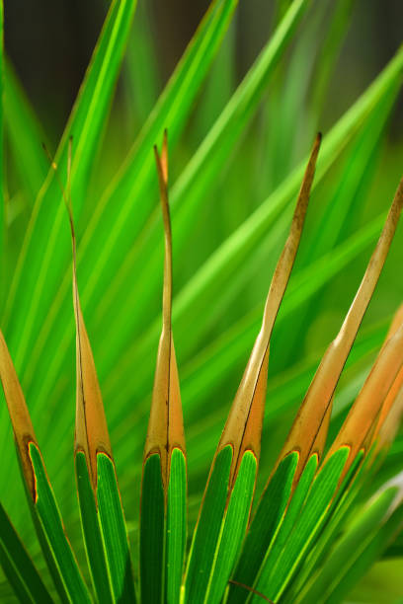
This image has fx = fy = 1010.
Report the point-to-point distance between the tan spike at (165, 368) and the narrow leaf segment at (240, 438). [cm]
5.0 cm
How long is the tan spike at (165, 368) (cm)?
16.2 cm
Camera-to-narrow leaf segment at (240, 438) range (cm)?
46.1 cm
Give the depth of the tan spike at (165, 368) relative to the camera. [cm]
44.5 cm
